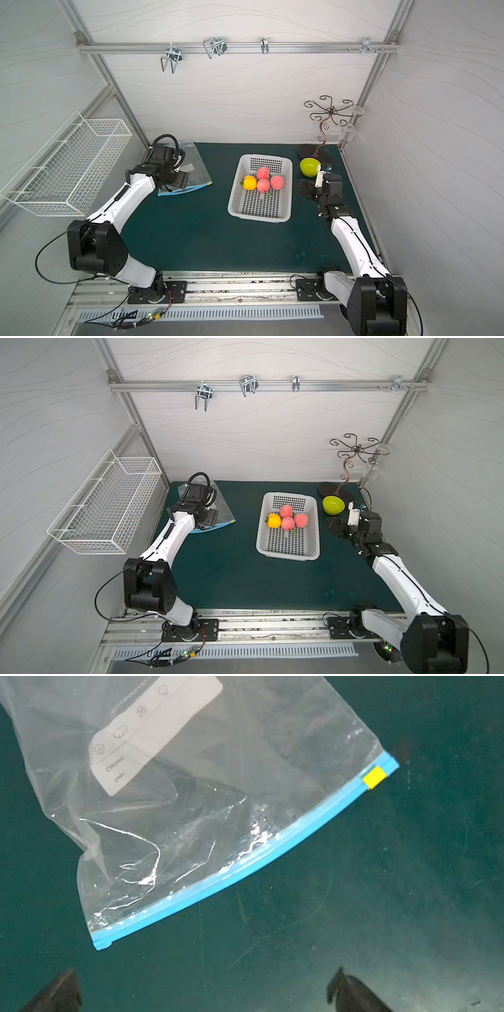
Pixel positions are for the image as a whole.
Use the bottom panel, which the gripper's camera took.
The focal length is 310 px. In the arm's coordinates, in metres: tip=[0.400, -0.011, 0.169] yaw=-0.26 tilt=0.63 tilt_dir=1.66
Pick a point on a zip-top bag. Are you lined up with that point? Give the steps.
Zip-top bag: pixel (248, 753)
Where the gripper would land if lowered straight down: (257, 912)
Error right in the image ≈ -0.002 m
Error up in the image ≈ 0.121 m
Image right, in the arm's axes = (cos(yaw), sin(yaw)) = (cos(-0.26), sin(-0.26)) = (0.966, -0.257)
Image up, in the arm's axes = (-sin(yaw), cos(yaw)) = (0.257, 0.966)
Move = error right × image right + error up × image up = -0.002 × (0.966, -0.257) + 0.121 × (0.257, 0.966) = (0.029, 0.117) m
Target = tip + move = (0.400, -0.011) + (0.029, 0.117) = (0.429, 0.106) m
Distance to move = √(0.029² + 0.117²) = 0.121 m
Lined up (within 0.02 m)? 0.121 ≥ 0.02, so no
